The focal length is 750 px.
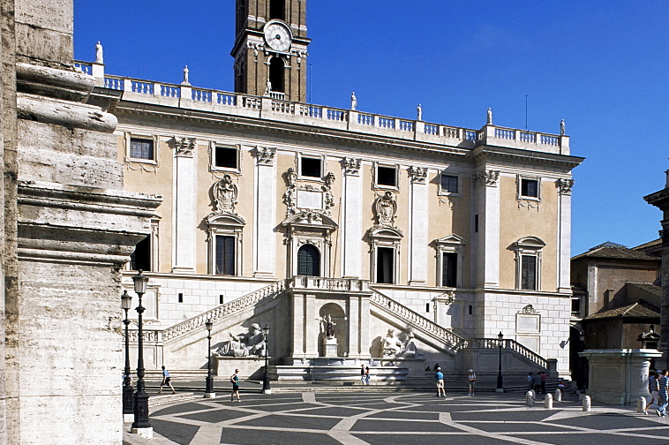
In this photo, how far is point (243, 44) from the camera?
4969 centimetres

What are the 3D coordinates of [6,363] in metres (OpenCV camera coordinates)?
(-1.72, 0.74, 3.86)

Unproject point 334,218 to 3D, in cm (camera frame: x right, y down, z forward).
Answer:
(-4, -24, 4459)

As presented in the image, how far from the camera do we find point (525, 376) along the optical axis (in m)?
42.7

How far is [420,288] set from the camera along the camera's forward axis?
4631 cm

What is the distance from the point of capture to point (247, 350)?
37.2 m

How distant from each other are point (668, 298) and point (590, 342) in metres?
17.1

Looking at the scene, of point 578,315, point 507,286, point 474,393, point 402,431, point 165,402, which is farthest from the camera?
point 578,315

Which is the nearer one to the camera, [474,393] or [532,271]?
[474,393]

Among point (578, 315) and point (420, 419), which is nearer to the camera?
point (420, 419)

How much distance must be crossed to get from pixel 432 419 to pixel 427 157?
26.6 meters

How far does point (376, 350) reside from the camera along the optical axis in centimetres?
4140

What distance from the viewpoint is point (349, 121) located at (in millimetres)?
45401

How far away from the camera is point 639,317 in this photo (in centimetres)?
5513

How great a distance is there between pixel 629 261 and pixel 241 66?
35.2 metres

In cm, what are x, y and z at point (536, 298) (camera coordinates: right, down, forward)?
(1276, 482, 4848)

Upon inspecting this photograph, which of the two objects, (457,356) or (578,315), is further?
(578,315)

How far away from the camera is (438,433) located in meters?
19.3

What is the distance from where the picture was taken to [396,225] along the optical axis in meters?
46.2

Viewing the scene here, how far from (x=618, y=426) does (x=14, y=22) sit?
21.9m

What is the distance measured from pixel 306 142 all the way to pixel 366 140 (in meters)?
3.81

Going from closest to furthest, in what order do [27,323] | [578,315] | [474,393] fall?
[27,323]
[474,393]
[578,315]

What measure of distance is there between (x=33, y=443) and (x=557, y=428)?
1923cm
